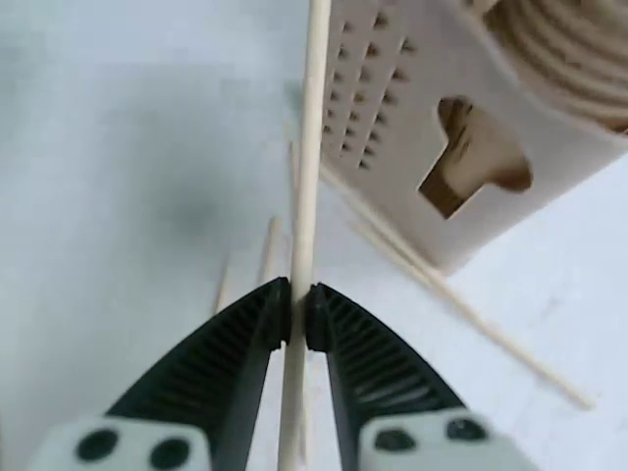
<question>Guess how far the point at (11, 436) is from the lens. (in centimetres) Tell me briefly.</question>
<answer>In this image, the depth of the point at (11, 436) is roughly 22.9 centimetres.</answer>
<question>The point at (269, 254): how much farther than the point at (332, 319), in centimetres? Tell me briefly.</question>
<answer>The point at (269, 254) sits deeper in the scene than the point at (332, 319), by 15.4 centimetres.</answer>
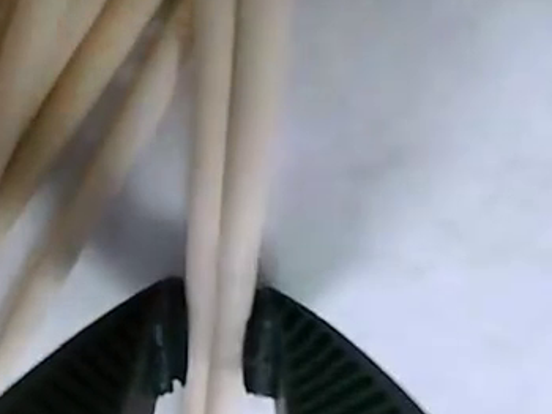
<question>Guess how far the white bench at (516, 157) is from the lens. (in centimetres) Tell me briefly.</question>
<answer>In this image, the depth of the white bench at (516, 157) is roughly 12.4 centimetres.</answer>
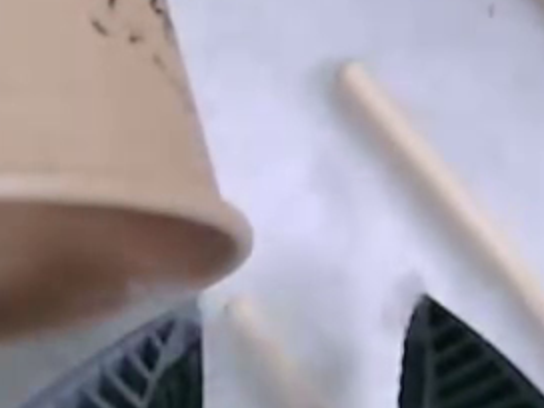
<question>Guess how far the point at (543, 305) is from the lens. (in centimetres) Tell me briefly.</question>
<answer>In this image, the depth of the point at (543, 305) is roughly 14.1 centimetres.</answer>
